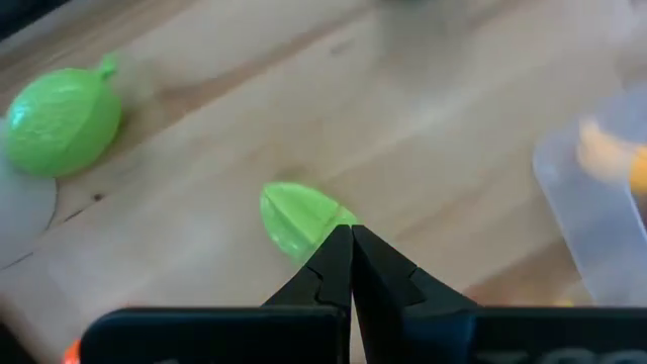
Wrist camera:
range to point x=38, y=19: 20.9 cm.
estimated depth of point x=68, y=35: 21.2 cm.
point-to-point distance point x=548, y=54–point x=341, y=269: 25.6 cm.
